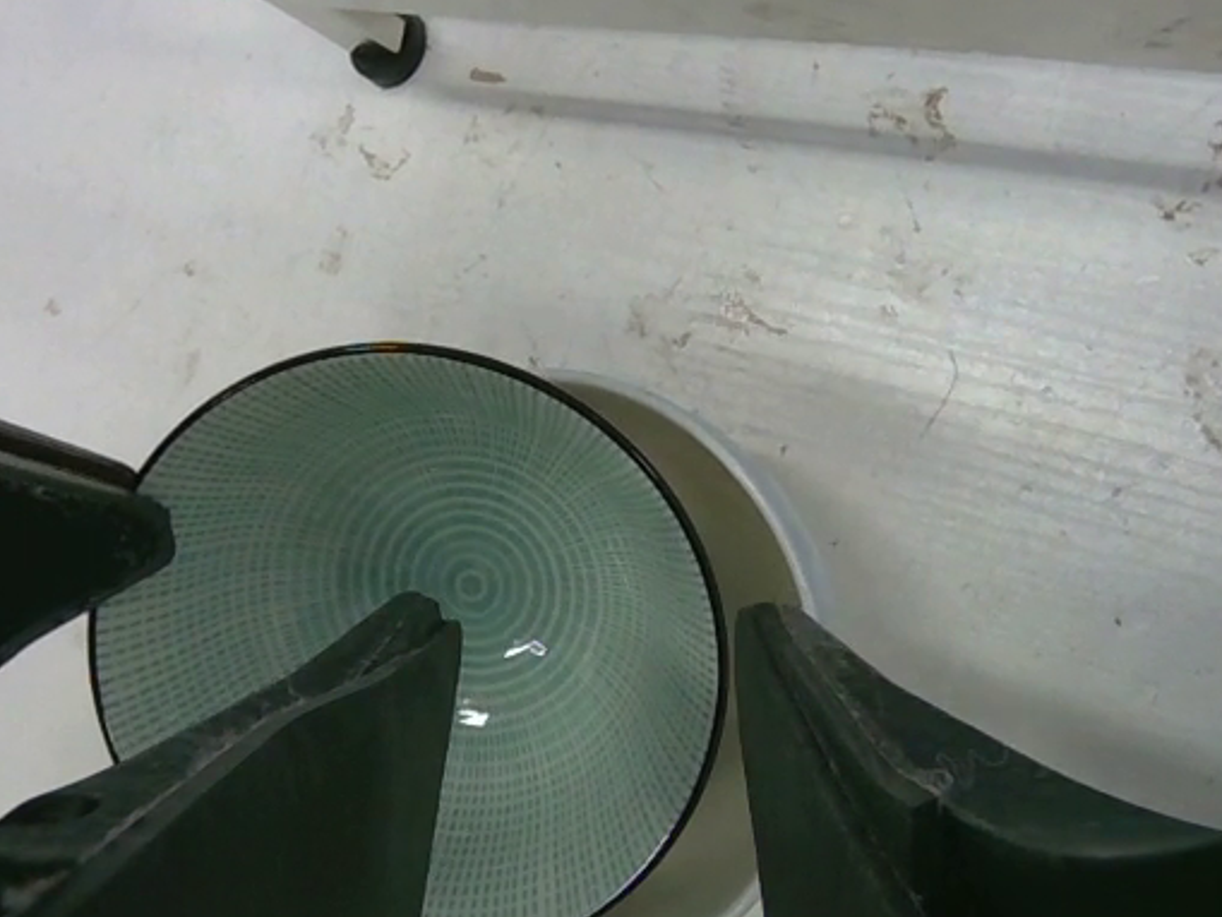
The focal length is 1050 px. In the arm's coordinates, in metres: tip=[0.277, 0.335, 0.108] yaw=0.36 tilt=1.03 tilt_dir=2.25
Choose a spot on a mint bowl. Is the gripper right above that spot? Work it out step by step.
Mint bowl: at (322, 541)
Where the gripper would land: (689, 610)
Offset right in the picture ≈ -0.067 m
Offset up in the picture ≈ 0.012 m
Picture right, in the arm's axes = (cos(yaw), sin(yaw)) = (cos(0.36), sin(0.36)) = (0.936, 0.352)
Picture up, in the arm's axes = (-sin(yaw), cos(yaw)) = (-0.352, 0.936)
Move = offset right × picture right + offset up × picture up = -0.067 × (0.936, 0.352) + 0.012 × (-0.352, 0.936) = (-0.067, -0.012) m
Target = tip + move = (0.277, 0.335) + (-0.067, -0.012) = (0.210, 0.323) m
Length of the move = √((-0.067)² + (-0.012)²) = 0.068 m
Lined up (within 0.02 m)? 0.068 ≥ 0.02, so no
